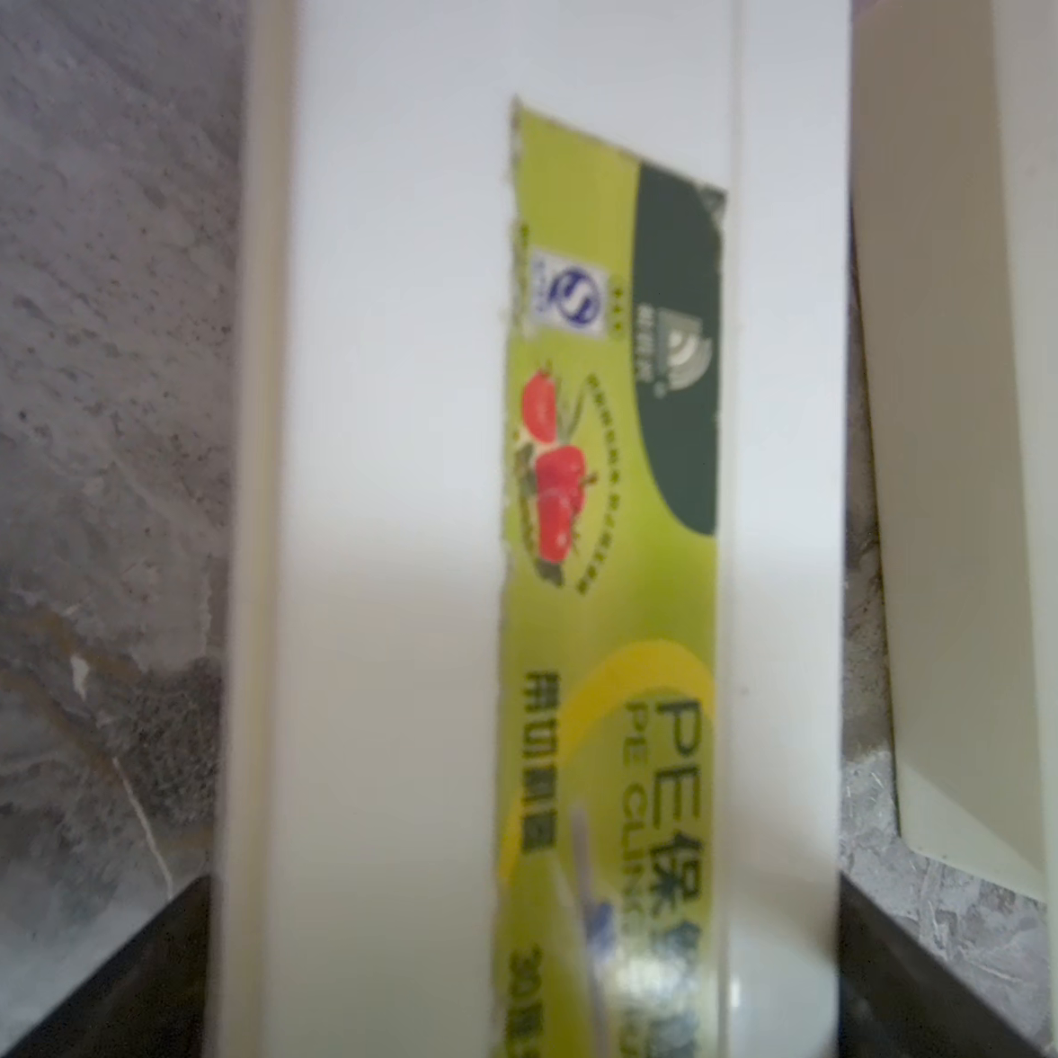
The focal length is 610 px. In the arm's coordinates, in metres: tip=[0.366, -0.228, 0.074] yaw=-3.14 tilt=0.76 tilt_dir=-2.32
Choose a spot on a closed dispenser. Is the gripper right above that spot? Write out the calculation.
Closed dispenser: pixel (377, 466)
Spot straight below the gripper: (514, 894)
Error right in the picture ≈ -0.032 m
Error up in the picture ≈ 0.056 m
Picture right, in the arm's axes = (cos(yaw), sin(yaw)) = (cos(-3.14), sin(-3.14)) = (-1.000, -0.002)
Picture up, in the arm's axes = (-sin(yaw), cos(yaw)) = (0.002, -1.000)
Move = error right · picture right + error up · picture up = -0.032 · (-1.000, -0.002) + 0.056 · (0.002, -1.000) = (0.032, -0.056) m
New position = tip + move = (0.366, -0.228) + (0.032, -0.056) = (0.398, -0.284) m
Length of the move = √(0.032² + (-0.056)²) = 0.064 m
Lined up (within 0.02 m)? 0.064 ≥ 0.02, so no
